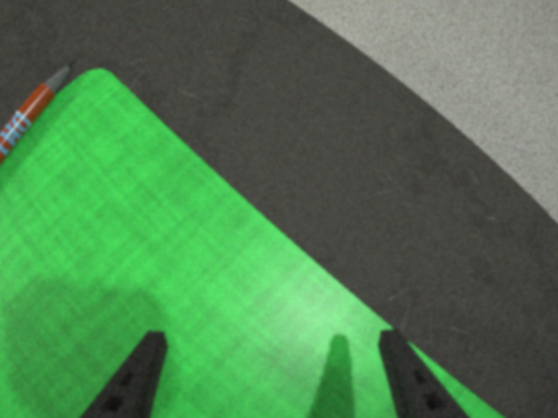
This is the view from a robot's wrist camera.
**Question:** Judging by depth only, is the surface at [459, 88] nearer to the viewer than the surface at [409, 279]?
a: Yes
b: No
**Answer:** b: No

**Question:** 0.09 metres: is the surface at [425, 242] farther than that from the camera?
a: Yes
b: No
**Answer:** a: Yes

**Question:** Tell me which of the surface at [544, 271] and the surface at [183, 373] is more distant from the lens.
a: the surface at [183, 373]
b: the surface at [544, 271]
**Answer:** b: the surface at [544, 271]

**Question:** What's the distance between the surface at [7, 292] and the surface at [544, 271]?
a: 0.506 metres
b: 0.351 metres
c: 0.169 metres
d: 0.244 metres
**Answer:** d: 0.244 metres

